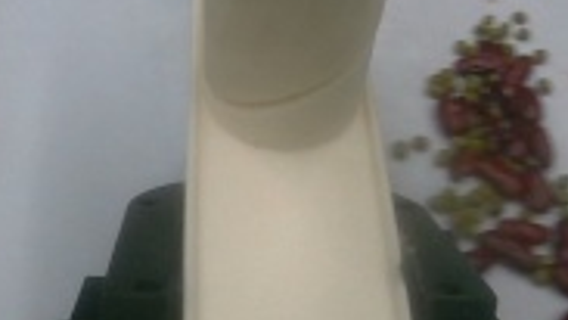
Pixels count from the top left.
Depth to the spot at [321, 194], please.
0.093 m
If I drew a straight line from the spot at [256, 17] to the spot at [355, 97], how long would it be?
0.022 m
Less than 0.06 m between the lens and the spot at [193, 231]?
no
